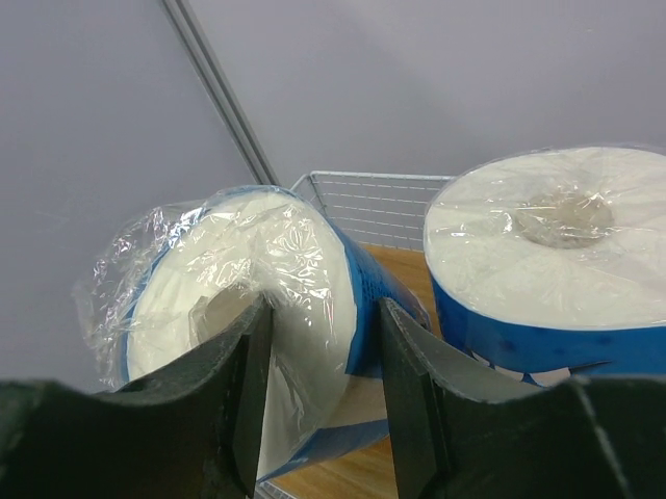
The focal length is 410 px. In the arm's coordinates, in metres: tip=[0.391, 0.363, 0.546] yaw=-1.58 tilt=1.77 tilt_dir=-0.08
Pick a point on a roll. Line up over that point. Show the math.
Roll: at (544, 241)
Spot straight below the gripper: (325, 307)
Gap right in the picture ≈ 0.082 m
Gap up in the picture ≈ 0.013 m
Picture right, in the arm's axes = (cos(yaw), sin(yaw)) = (cos(-1.58), sin(-1.58)) = (-0.009, -1.000)
Picture up, in the arm's axes = (-sin(yaw), cos(yaw)) = (1.000, -0.009)
Move = gap right × picture right + gap up × picture up = 0.082 × (-0.009, -1.000) + 0.013 × (1.000, -0.009) = (0.012, -0.082) m
Target = tip + move = (0.391, 0.363) + (0.012, -0.082) = (0.403, 0.281) m
Length of the move = √(0.012² + (-0.082)²) = 0.083 m
Lined up before the move (within 0.02 m)? 0.083 ≥ 0.02, so no
